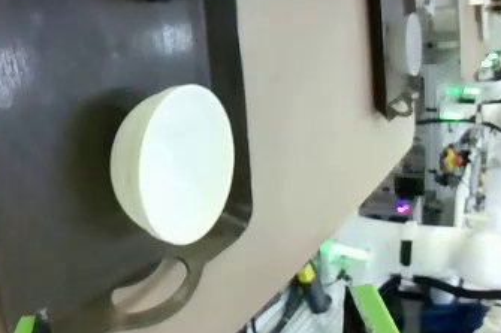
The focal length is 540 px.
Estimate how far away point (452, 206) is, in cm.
235.8
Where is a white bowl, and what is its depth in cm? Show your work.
Position in the image: (174, 163)
Endpoints: (171, 87), (171, 244)
Apparent span = 244 - 87 = 157 px
Real span ≈ 10.6 cm
Distance = focal length * real span / apparent span = 540 * 10.6 / 157 = 36.5 cm
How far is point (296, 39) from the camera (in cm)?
64.9
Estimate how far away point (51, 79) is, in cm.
34.5
